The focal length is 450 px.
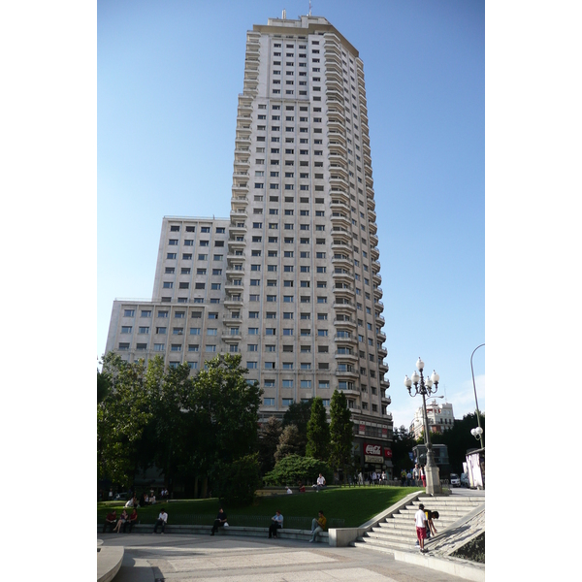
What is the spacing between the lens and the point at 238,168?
237 feet

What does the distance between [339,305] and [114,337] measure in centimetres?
3337

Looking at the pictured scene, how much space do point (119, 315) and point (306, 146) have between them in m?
39.5

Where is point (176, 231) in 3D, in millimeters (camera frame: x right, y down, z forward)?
(-19913, -10334, 78375)

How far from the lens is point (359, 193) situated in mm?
73938

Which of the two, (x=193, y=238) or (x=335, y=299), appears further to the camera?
(x=193, y=238)

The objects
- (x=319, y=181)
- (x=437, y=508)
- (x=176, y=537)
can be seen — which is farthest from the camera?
(x=319, y=181)

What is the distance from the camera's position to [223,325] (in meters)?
66.0

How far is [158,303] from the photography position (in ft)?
225

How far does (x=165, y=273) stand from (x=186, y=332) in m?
13.4

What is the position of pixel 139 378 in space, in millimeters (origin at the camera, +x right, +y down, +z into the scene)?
(-13705, 7925, 40844)

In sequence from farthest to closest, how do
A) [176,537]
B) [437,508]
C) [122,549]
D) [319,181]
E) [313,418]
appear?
1. [319,181]
2. [313,418]
3. [176,537]
4. [437,508]
5. [122,549]

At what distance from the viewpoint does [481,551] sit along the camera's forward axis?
10547 mm

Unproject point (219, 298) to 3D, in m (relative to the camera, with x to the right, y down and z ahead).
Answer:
(-11.56, 1.18, 73.38)

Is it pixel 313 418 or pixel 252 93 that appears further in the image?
pixel 252 93

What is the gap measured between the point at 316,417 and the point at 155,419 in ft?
47.7

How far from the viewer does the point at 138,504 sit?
33.5m

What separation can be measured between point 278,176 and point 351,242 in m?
15.8

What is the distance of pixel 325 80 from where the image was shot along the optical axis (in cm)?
7931

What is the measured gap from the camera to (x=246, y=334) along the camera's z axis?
61.6 meters

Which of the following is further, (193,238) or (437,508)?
(193,238)

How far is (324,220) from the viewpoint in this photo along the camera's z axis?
222 feet

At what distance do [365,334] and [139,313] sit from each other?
33801 mm
